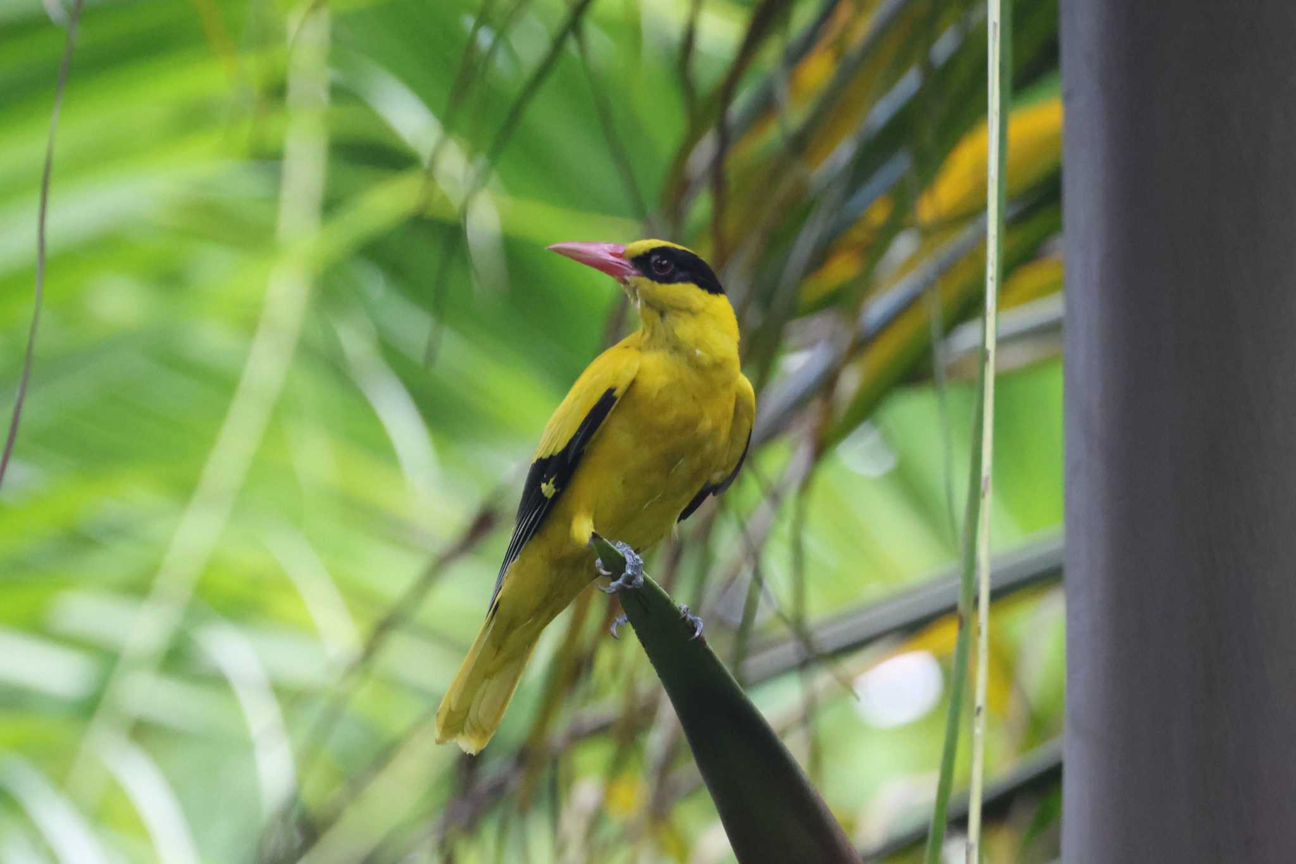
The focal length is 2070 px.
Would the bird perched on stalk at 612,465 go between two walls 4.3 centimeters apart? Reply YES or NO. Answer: NO
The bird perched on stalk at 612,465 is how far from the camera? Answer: 0.876 meters
